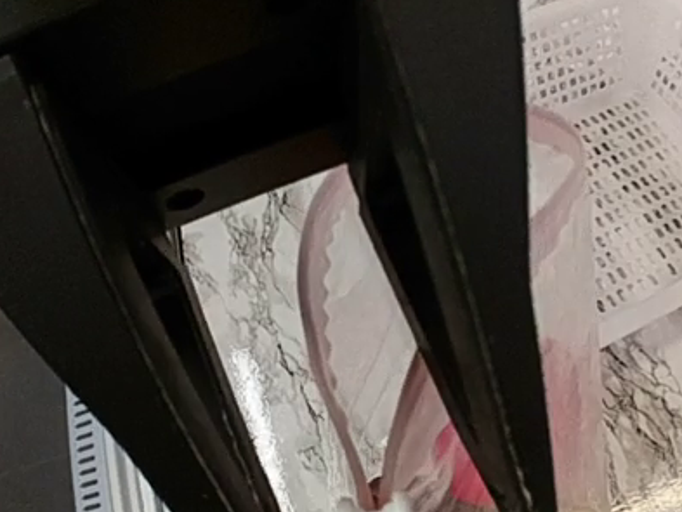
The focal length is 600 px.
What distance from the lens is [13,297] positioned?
59 mm

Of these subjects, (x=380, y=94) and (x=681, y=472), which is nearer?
(x=380, y=94)

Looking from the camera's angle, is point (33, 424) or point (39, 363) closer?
point (33, 424)

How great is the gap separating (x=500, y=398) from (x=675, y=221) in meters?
0.444

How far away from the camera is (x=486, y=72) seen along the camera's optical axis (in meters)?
0.063

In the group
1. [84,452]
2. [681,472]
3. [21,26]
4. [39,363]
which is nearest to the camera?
[21,26]

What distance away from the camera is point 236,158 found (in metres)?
0.106

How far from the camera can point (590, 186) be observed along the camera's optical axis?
1.519 feet

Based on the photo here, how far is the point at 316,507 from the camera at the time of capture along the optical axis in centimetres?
39.7

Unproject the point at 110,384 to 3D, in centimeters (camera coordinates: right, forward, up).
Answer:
(-2.5, 6.2, -1.4)

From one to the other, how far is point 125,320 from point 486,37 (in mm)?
50

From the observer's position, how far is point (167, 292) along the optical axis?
0.101 m

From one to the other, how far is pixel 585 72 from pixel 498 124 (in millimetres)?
482

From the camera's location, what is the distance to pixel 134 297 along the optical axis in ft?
0.213

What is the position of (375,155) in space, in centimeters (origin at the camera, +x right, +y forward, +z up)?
(0.5, 9.0, 1.5)

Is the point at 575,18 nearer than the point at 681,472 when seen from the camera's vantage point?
No

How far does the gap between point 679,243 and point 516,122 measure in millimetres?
432

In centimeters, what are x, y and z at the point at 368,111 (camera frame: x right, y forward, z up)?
(0.4, 8.2, 2.0)

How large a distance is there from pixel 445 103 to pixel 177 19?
34 mm

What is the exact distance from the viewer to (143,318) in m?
0.065

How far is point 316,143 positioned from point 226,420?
0.054m

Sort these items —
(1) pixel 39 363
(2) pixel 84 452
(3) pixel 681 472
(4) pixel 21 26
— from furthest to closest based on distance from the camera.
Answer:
(1) pixel 39 363 → (2) pixel 84 452 → (3) pixel 681 472 → (4) pixel 21 26

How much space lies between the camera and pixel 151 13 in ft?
0.210
